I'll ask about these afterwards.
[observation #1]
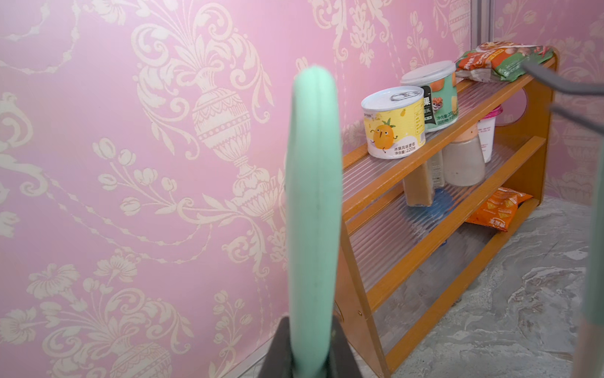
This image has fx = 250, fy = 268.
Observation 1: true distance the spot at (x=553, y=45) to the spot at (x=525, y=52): 186 mm
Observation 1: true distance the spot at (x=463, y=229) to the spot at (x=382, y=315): 266 mm
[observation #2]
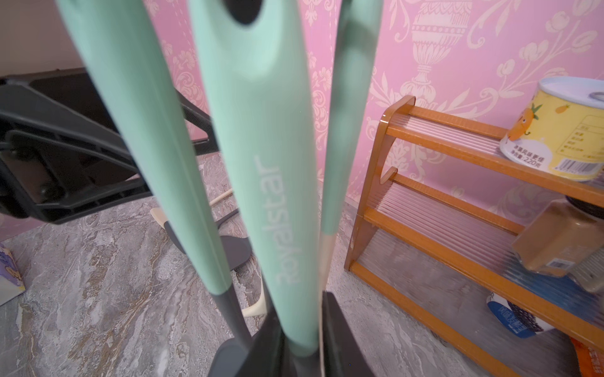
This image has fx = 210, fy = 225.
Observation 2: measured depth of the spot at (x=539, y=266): 264 mm
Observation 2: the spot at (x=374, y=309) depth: 379 mm
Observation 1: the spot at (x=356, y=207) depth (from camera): 252 mm
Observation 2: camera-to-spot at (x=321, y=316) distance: 75 mm
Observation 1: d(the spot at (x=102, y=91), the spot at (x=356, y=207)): 322 mm
